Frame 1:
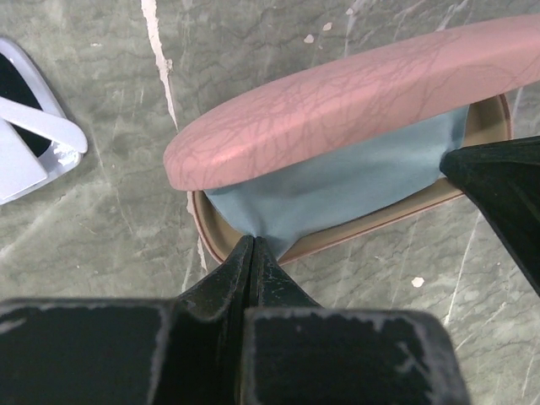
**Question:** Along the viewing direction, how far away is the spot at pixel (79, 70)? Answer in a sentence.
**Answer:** From the viewpoint of this photo, the spot at pixel (79, 70) is 14.0 cm away.

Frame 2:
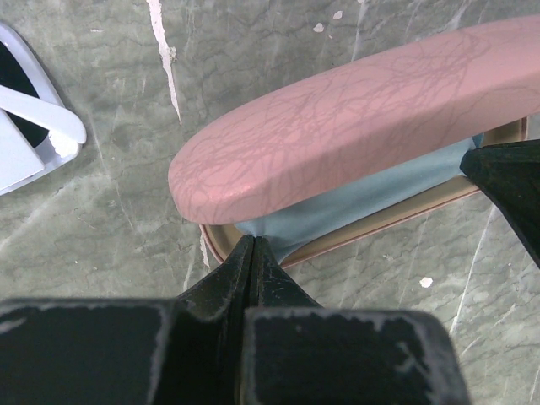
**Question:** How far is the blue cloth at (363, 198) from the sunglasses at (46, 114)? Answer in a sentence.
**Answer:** The vector from the blue cloth at (363, 198) to the sunglasses at (46, 114) has a length of 13.6 cm.

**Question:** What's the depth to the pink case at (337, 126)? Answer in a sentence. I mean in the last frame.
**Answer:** Seen from the camera, the pink case at (337, 126) lies at a depth of 8.7 cm.

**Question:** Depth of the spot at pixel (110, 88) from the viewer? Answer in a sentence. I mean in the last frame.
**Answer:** The spot at pixel (110, 88) lies at roughly 13.8 cm from the camera.

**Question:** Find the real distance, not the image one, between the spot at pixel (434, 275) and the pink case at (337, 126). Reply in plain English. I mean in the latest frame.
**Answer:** Straight-line distance, the spot at pixel (434, 275) to the pink case at (337, 126): 13.8 cm.

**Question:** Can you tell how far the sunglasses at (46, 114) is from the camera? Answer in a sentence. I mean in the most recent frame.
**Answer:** From where the picture was taken, the sunglasses at (46, 114) are about 11.5 cm away.

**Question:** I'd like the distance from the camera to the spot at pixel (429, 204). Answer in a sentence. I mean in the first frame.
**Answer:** Measured from the camera, the spot at pixel (429, 204) is 17.2 cm away.

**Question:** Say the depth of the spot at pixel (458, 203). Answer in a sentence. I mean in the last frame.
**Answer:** Seen from the camera, the spot at pixel (458, 203) lies at a depth of 18.0 cm.

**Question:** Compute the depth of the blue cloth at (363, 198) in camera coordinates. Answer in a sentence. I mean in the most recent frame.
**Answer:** Relative to the camera, the blue cloth at (363, 198) sits at a depth of 16.2 cm.

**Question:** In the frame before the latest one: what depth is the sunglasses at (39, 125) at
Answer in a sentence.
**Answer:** Along the camera's viewing axis, the sunglasses at (39, 125) are 12.0 cm out.

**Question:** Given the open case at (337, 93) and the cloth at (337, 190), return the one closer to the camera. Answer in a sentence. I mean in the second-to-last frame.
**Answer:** Looking at the open case at (337, 93) and the cloth at (337, 190), what sits nearer the lens is the open case.

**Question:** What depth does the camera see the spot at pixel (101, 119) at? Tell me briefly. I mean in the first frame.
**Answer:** The spot at pixel (101, 119) sits 14.5 cm from the camera.

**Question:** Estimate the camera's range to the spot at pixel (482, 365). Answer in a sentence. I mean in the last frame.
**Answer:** Seen from the camera, the spot at pixel (482, 365) lies at a depth of 20.5 cm.

